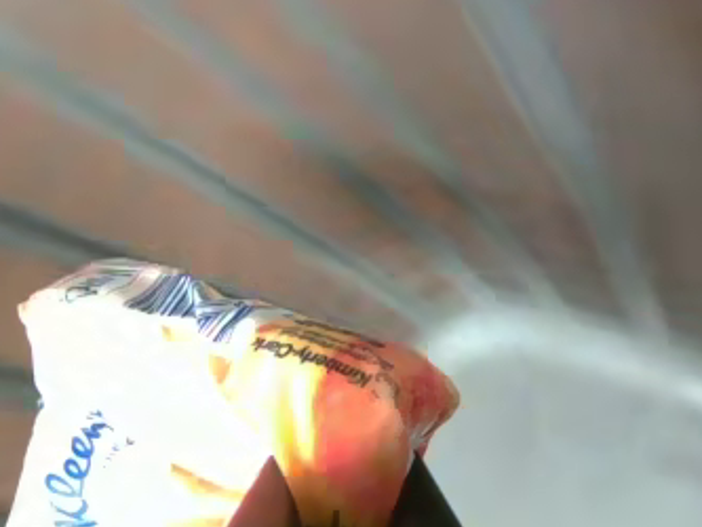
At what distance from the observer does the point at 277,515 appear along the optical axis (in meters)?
0.076

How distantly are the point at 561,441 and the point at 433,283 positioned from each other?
0.073 metres

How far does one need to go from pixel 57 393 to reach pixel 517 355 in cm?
19.4

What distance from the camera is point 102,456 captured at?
9.8 centimetres

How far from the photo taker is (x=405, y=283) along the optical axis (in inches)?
9.89

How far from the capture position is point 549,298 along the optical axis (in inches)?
9.70

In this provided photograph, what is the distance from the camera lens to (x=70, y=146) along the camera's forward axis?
0.156 meters

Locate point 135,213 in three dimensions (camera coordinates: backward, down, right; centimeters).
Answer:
(-17.6, -1.3, -5.6)

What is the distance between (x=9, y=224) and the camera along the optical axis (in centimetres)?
15.3

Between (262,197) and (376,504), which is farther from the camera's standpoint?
(262,197)

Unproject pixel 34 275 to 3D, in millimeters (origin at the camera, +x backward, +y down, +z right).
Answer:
(-160, 3, -75)

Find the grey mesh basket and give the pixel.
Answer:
(644, 439)

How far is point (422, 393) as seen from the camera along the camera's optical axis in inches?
3.32

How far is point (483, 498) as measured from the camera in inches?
10.14

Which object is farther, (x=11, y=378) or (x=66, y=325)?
(x=11, y=378)

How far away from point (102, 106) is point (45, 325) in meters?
0.073

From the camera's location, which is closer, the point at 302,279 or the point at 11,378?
the point at 11,378
